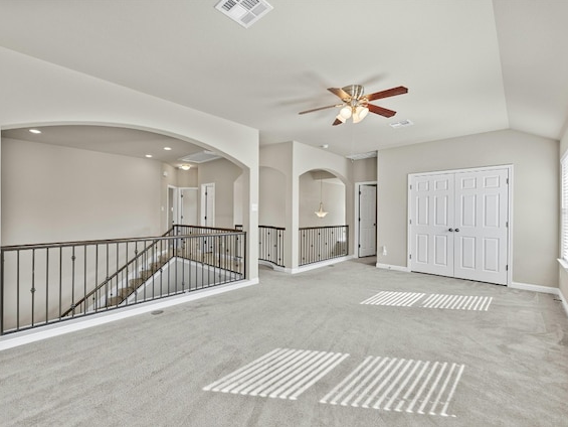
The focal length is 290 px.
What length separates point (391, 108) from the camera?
4.33m

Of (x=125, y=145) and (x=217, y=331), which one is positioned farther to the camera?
(x=125, y=145)

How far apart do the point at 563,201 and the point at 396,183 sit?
2.85m

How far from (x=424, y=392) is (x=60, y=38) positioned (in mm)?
4284

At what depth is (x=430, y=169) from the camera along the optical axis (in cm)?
636

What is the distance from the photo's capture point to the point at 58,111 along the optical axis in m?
3.00

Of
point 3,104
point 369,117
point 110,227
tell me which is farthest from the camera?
point 110,227

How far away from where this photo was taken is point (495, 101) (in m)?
4.03

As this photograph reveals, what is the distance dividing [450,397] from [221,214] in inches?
299

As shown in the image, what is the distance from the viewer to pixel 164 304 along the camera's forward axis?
155 inches

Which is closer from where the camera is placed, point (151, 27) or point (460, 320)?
point (151, 27)

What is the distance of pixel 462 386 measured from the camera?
2.32 metres

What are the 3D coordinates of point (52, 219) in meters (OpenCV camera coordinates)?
(-5.17, 0.12, 6.15)

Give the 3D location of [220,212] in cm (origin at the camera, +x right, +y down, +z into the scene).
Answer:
(-201, -2, 894)

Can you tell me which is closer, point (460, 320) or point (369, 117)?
point (460, 320)

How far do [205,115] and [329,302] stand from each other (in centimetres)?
347

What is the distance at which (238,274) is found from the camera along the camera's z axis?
5632mm

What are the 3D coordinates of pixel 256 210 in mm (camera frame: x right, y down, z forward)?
(-529, -49, 5437)

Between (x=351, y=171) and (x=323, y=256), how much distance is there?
2932 millimetres

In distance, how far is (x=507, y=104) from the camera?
13.5ft

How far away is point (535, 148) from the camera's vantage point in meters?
5.18

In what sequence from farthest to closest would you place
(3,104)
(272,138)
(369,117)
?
(272,138) > (369,117) > (3,104)

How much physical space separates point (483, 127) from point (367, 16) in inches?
166
